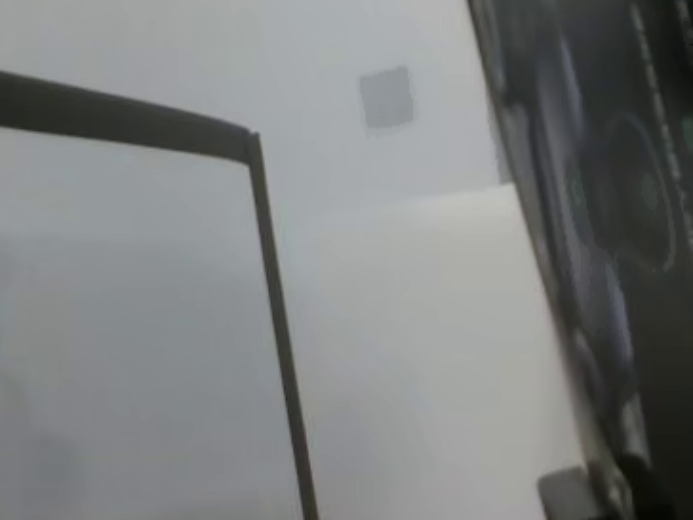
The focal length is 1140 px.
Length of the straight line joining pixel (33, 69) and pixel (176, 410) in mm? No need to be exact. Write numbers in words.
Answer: One hundred twenty-two millimetres
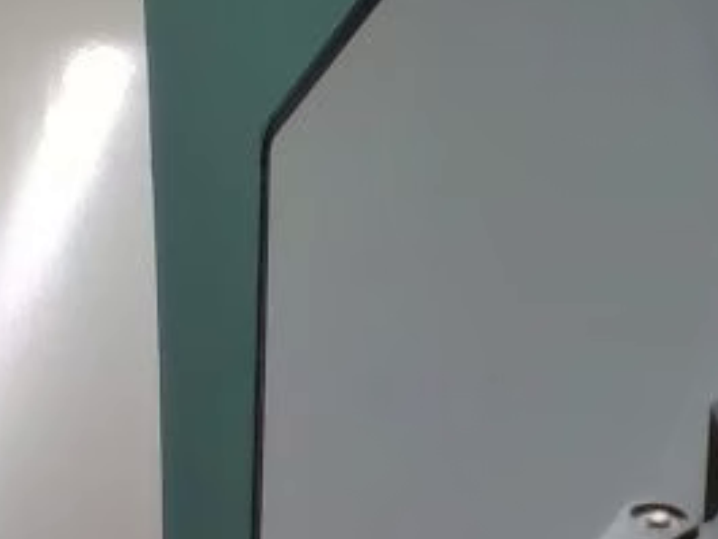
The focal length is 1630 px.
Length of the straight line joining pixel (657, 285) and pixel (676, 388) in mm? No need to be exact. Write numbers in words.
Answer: Thirty-seven millimetres
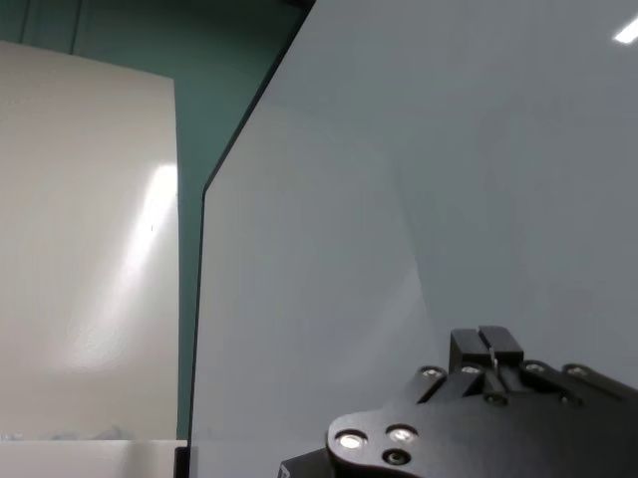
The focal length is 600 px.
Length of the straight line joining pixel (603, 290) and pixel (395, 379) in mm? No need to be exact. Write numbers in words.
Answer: One hundred fifty-two millimetres
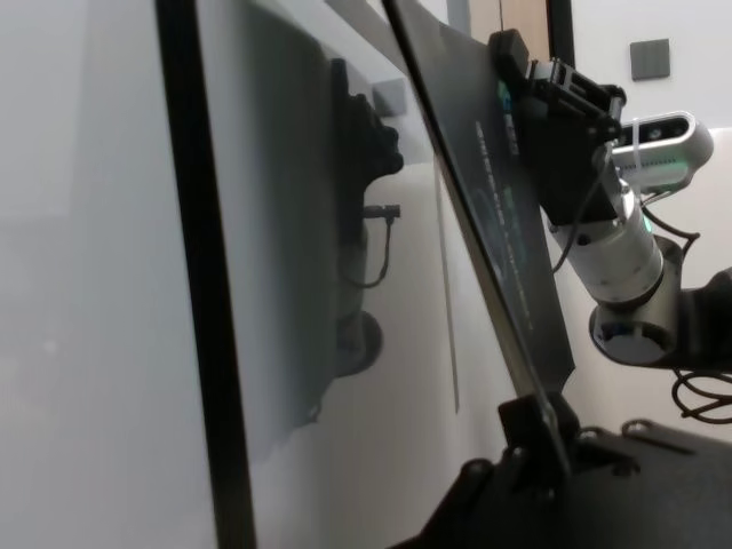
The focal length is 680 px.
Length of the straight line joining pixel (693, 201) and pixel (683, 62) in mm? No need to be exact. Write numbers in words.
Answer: Three hundred twenty-four millimetres
